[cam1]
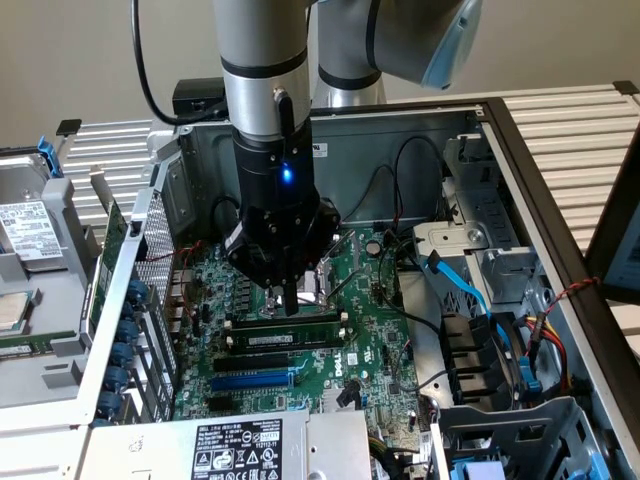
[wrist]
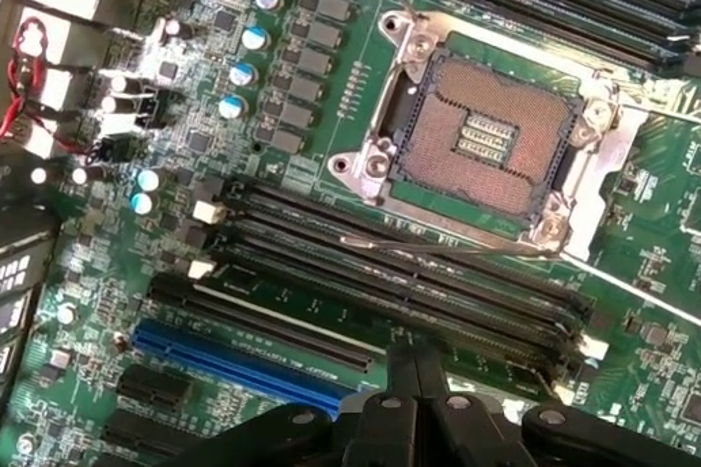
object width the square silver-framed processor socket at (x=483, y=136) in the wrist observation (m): 0.086
